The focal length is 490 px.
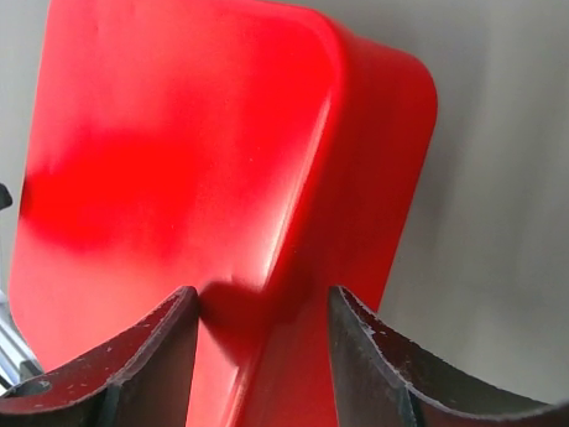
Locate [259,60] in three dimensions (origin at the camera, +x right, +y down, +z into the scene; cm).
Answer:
(-0.7, -4.2, 13.3)

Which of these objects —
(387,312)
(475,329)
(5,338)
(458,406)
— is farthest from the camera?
(5,338)

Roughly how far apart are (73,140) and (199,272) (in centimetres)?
10.7

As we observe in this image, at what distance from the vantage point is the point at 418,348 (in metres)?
0.096

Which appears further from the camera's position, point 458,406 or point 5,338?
point 5,338

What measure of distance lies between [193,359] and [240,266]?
0.093ft

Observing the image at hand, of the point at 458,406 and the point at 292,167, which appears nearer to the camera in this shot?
the point at 458,406

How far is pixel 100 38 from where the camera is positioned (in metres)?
0.199

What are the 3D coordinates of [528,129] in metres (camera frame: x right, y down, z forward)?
(0.070, -0.024, 0.141)

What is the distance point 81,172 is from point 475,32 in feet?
0.530

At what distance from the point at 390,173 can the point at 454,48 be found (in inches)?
1.87

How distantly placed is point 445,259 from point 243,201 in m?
0.072

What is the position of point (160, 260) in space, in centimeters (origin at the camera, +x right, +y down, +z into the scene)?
(-4.2, 1.6, 16.3)

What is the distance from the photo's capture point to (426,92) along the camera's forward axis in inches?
5.93

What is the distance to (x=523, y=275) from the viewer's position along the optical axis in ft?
0.466

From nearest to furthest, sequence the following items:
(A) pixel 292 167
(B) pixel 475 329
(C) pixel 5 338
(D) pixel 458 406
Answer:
(D) pixel 458 406 → (A) pixel 292 167 → (B) pixel 475 329 → (C) pixel 5 338

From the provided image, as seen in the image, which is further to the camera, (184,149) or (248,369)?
(184,149)

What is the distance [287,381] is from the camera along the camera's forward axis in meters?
0.148

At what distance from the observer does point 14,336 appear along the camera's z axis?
0.589m

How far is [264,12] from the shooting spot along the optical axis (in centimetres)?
13.3

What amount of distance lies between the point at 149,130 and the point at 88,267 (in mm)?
69

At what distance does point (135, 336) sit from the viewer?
0.326 feet

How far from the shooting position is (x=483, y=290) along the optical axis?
0.496 ft
